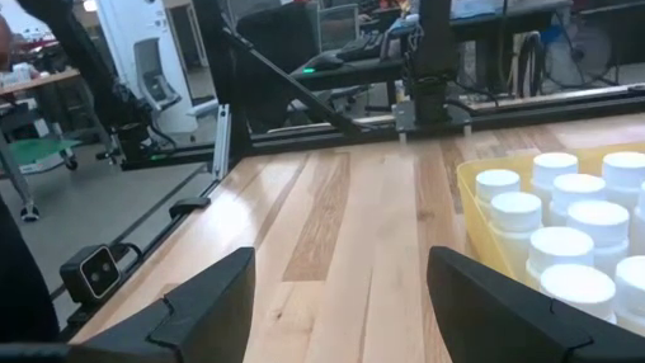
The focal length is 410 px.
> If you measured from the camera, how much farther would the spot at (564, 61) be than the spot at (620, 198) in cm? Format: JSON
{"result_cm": 308.4}
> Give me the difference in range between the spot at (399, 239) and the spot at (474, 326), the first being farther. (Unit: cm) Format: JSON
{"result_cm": 35.6}
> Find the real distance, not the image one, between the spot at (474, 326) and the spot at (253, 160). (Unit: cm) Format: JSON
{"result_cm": 72.4}
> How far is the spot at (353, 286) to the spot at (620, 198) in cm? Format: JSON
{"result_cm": 23.9}
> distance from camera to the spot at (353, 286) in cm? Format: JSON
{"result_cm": 37.8}
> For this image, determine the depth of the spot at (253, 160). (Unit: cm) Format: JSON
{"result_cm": 78.5}
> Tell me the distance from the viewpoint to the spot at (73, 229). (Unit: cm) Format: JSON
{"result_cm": 245.9}
